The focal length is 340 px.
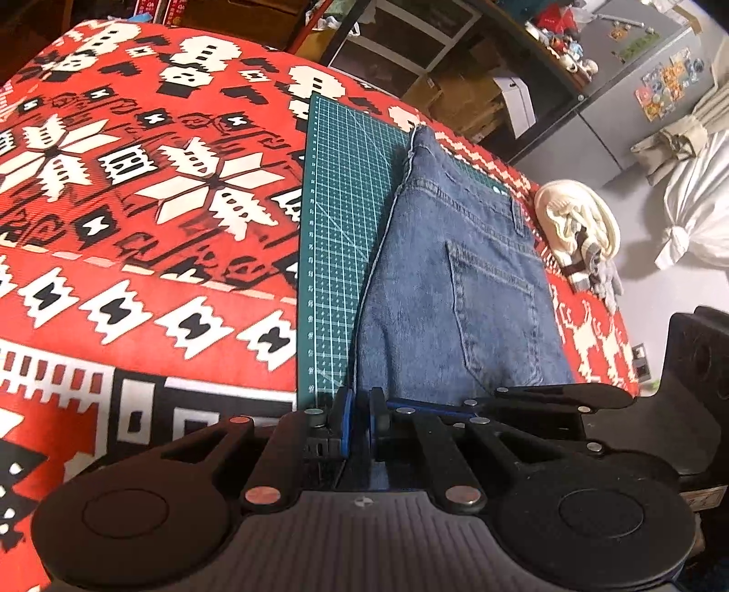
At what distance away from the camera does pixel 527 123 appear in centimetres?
117.6

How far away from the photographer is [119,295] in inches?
5.60

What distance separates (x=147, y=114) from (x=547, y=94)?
151.4 cm

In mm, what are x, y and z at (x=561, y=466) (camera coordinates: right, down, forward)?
(46, 34, 64)

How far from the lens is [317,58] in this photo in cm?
101.0

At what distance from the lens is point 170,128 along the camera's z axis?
0.19 metres

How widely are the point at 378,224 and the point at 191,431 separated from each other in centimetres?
19.6

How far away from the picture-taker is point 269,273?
195mm

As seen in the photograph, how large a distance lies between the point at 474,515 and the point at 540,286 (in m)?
0.33

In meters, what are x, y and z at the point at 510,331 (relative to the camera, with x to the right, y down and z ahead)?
(0.125, 0.011, 0.270)

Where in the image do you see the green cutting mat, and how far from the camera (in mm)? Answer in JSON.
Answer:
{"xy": [337, 237], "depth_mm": 230}

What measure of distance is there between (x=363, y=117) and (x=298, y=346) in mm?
269

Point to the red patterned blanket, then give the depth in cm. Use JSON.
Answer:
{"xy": [137, 205], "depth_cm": 16.3}

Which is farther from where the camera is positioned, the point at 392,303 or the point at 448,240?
the point at 448,240

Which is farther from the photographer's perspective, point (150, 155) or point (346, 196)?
point (346, 196)

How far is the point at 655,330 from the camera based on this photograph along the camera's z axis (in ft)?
3.67

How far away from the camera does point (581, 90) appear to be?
0.93 metres

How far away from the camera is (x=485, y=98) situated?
109.8 centimetres

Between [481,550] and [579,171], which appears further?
[579,171]
